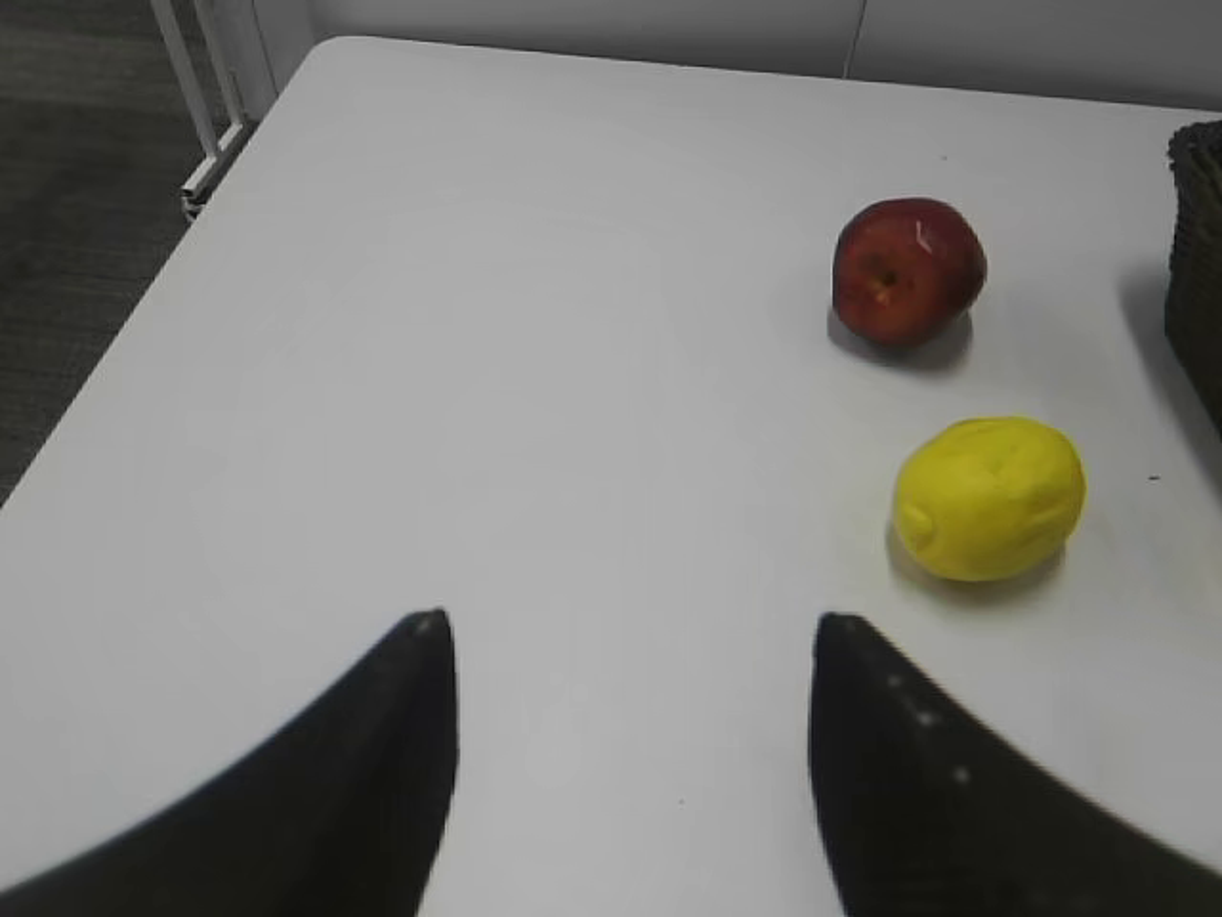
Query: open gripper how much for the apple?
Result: 6.6 centimeters
